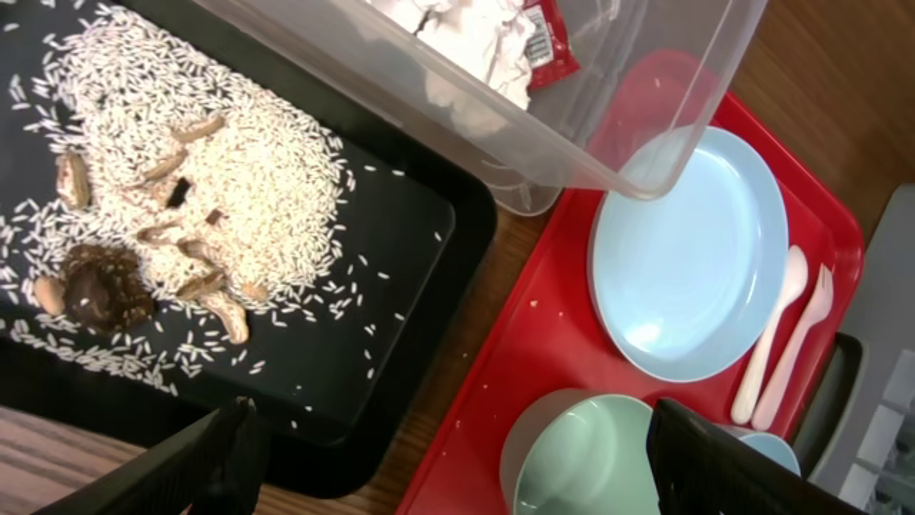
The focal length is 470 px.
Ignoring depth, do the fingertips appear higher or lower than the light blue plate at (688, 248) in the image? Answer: lower
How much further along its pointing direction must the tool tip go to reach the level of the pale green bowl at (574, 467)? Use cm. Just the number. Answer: 16.3
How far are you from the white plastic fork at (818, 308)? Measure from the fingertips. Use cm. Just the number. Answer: 44.0
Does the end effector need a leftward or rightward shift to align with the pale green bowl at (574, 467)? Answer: right
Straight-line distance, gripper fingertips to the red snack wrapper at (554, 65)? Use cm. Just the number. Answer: 25.6
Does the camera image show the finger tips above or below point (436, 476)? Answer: above
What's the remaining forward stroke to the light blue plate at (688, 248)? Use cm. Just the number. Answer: 25.0
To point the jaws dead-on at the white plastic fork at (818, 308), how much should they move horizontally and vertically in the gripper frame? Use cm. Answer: 31.4 right, then 14.3 down
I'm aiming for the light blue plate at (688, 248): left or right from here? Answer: right
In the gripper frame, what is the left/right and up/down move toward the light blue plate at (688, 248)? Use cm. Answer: 17.5 right, then 7.5 down
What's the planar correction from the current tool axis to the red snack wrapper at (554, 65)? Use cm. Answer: 5.9 right, then 5.4 up
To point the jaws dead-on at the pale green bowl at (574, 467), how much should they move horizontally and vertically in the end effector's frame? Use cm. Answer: 8.3 right, then 20.9 down
